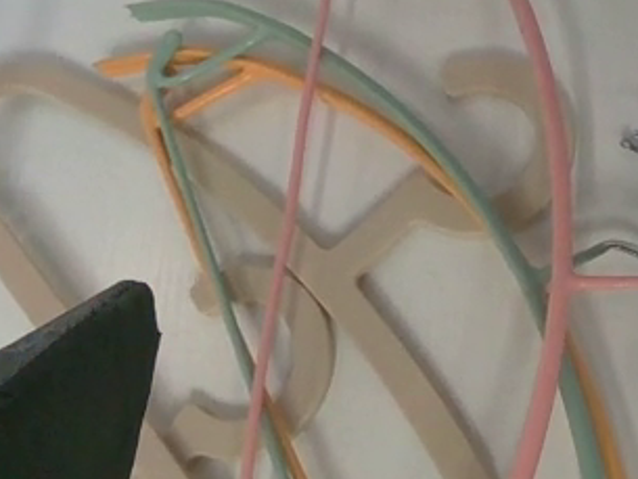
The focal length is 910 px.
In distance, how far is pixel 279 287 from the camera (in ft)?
1.234

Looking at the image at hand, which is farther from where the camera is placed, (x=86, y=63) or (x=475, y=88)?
(x=86, y=63)

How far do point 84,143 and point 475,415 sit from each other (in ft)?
0.751

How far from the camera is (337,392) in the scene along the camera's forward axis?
35.9cm

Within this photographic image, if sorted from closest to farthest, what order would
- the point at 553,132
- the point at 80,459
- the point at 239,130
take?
the point at 80,459
the point at 553,132
the point at 239,130

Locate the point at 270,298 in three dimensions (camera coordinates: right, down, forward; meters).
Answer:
(-0.019, 0.024, 0.376)

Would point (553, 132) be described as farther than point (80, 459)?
Yes

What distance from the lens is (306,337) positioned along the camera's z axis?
368mm

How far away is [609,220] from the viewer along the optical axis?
1.118ft

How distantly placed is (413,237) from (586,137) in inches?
3.20

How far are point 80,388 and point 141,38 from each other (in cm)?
35.8

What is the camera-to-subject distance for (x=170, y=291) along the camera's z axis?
40.0cm

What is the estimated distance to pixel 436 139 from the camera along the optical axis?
35.9 cm

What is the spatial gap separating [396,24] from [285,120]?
0.066 meters

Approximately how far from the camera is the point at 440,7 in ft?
1.305

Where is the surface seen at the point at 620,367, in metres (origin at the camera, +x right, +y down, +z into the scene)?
(0.110, 0.047, 0.322)

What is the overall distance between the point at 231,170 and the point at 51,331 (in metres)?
0.286

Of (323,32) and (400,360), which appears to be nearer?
(400,360)

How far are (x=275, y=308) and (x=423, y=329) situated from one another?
62 mm

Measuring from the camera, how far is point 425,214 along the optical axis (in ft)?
1.203

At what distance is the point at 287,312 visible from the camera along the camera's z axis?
14.75 inches

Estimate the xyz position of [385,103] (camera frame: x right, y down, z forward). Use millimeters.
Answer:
(29, -58, 378)

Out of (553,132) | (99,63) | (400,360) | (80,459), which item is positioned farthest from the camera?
(99,63)
